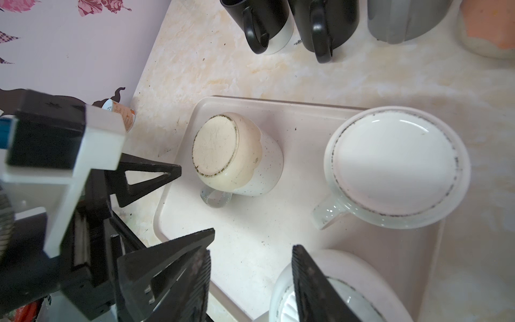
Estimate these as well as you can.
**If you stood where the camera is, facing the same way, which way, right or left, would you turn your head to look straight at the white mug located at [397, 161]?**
right

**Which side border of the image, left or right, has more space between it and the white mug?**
left

